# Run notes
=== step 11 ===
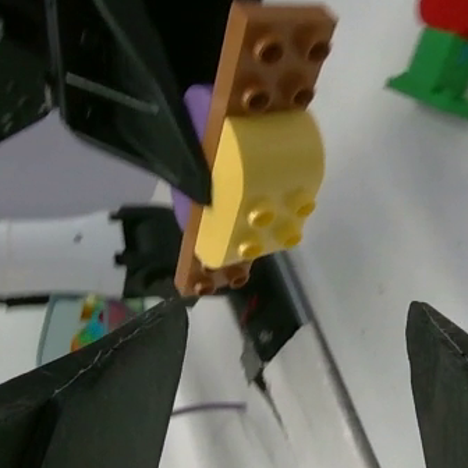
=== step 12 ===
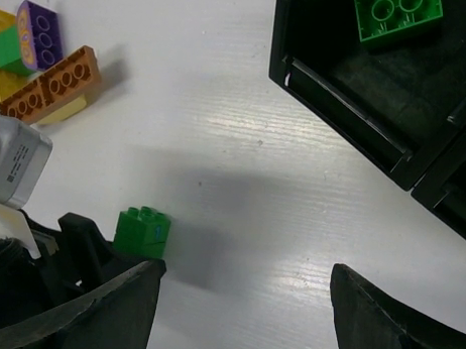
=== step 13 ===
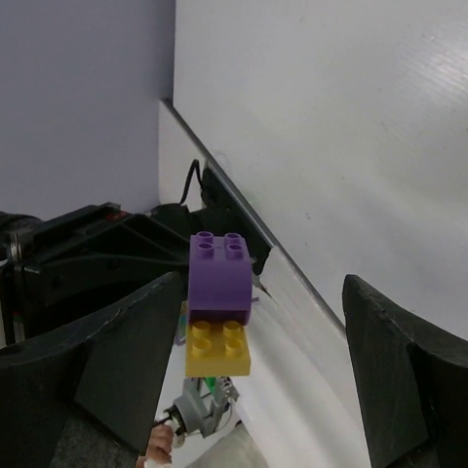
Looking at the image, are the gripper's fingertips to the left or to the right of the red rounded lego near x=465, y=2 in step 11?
Left
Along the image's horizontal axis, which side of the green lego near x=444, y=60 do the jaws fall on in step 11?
Left
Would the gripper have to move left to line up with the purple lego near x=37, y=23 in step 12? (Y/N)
Y
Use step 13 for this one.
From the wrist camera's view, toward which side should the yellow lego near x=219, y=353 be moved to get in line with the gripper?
Right
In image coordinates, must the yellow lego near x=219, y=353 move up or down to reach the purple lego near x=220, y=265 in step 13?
Up
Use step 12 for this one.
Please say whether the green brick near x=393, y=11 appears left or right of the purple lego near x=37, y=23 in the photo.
Right
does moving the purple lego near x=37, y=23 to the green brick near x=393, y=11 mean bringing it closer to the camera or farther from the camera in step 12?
Closer
